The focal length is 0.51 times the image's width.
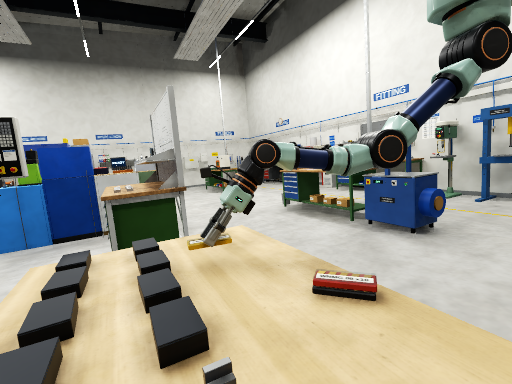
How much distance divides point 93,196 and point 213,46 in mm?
12079

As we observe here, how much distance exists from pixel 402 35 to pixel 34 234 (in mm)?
9390

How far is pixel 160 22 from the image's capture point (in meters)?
10.431

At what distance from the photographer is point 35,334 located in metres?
0.366

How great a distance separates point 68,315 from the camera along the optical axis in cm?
39.4

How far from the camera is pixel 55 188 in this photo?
4664 mm

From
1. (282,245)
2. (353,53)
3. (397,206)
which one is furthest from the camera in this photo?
(353,53)

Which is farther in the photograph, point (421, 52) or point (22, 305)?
point (421, 52)

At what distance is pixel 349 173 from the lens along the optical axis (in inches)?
26.08

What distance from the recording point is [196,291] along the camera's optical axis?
49.9 cm

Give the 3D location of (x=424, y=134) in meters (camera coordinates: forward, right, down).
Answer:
(6.838, 4.322, -1.475)

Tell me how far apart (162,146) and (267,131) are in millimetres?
10666

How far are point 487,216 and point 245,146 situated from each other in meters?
12.306

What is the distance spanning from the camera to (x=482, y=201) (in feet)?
17.647

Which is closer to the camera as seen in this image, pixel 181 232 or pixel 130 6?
pixel 181 232

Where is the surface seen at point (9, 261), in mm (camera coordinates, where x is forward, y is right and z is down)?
(3976, -3676, 1037)

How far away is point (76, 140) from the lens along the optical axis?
7.686m

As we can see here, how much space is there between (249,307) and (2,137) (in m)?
3.513

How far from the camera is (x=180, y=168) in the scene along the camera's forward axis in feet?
8.914

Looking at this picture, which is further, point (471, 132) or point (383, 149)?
point (471, 132)

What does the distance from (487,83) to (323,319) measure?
7.469 meters

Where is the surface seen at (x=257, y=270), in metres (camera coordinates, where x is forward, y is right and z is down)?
(0.571, 0.003, 0.168)

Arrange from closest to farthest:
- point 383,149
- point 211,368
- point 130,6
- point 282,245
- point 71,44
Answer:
point 211,368, point 383,149, point 282,245, point 130,6, point 71,44
